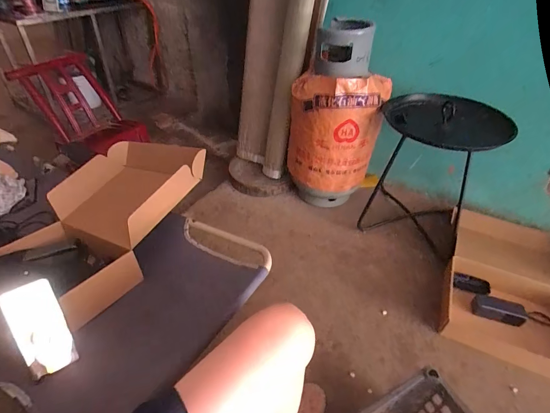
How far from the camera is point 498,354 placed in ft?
3.042

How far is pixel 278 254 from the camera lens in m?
1.183

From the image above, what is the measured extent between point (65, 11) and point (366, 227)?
2320 mm

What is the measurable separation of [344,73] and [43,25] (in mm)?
1819

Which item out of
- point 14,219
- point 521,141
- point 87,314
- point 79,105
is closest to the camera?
point 87,314

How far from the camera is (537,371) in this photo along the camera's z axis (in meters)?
0.894

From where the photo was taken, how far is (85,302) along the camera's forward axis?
2.200 feet

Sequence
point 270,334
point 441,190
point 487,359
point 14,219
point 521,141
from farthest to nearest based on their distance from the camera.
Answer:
1. point 441,190
2. point 521,141
3. point 14,219
4. point 487,359
5. point 270,334

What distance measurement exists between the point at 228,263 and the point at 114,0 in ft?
7.989

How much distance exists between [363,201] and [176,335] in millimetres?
928

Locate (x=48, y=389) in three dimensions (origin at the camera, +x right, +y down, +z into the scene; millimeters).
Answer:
(-379, 306, 536)

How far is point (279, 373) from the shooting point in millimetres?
432

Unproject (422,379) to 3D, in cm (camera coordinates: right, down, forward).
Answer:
(29.5, 34.4, 65.4)

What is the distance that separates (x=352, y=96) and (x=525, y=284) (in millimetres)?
815

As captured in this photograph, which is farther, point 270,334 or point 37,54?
point 37,54

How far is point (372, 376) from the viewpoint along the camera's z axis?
34.16 inches

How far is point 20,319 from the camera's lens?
21.69 inches

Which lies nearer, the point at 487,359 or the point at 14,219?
the point at 487,359

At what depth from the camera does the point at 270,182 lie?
4.681 ft

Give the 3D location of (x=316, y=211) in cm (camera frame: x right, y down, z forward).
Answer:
(17.1, 1.9, 134.0)

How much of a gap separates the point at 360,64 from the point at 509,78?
58.9 cm

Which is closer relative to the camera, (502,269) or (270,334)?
(270,334)

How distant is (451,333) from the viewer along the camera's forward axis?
37.72 inches
